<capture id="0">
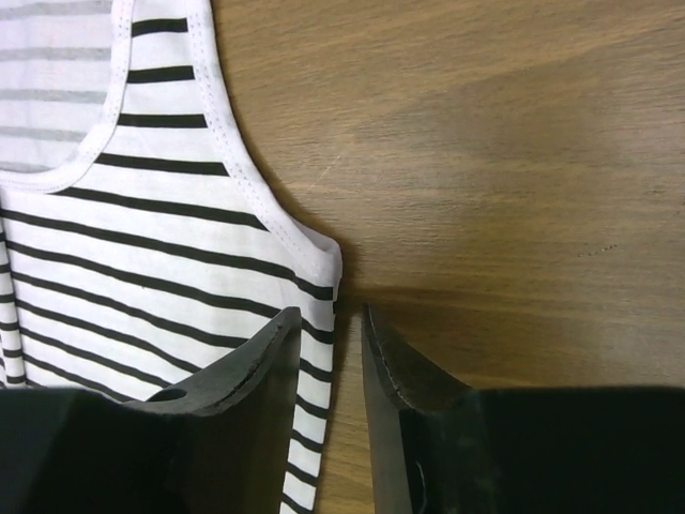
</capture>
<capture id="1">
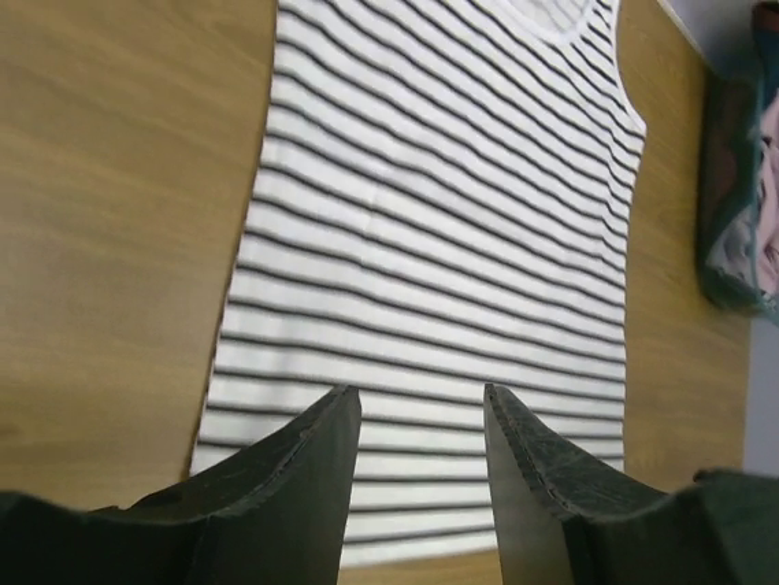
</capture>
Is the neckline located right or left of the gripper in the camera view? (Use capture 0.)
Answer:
left
